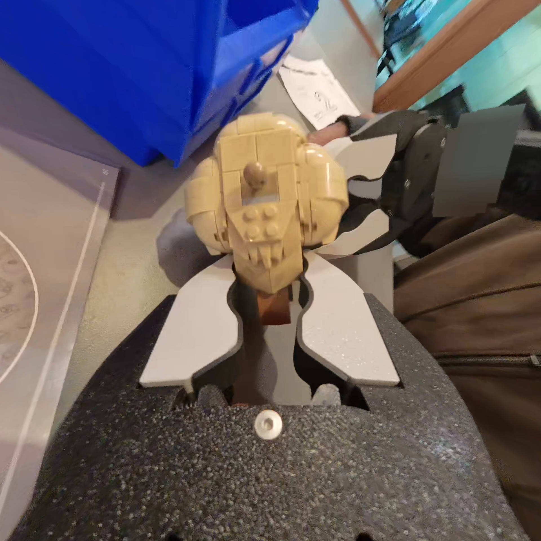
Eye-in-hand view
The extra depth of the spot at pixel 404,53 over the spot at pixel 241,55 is 3.90 meters.
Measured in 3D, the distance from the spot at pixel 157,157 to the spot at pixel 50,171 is 0.06 meters.
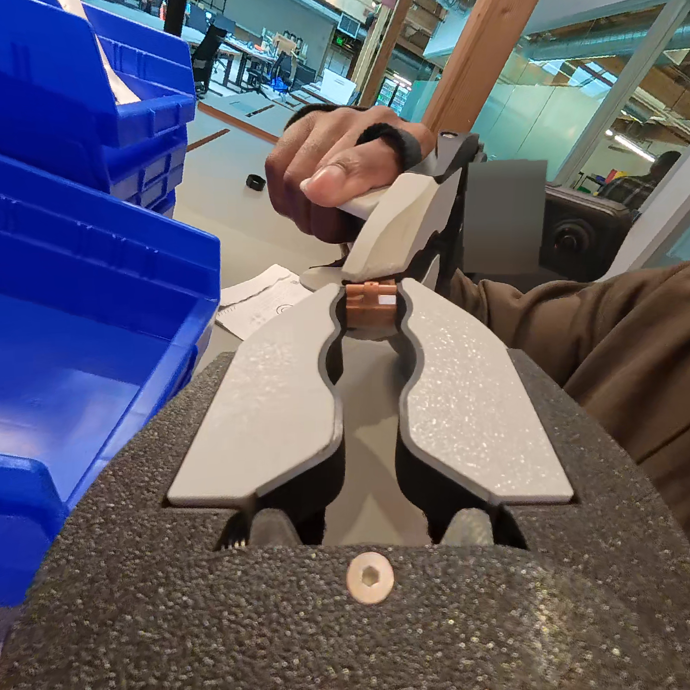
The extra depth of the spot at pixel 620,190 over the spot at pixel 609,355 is 2.17 meters.
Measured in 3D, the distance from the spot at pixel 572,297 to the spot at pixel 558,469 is 0.39 meters.
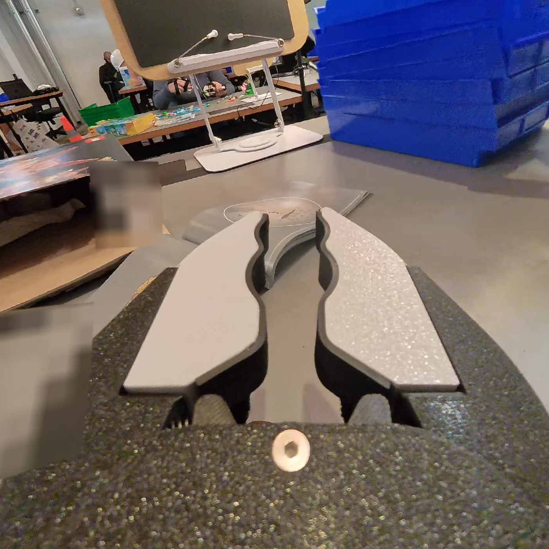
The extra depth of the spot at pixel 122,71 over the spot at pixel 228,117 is 1.91 meters.
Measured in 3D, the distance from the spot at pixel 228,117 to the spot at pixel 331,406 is 1.71 meters.
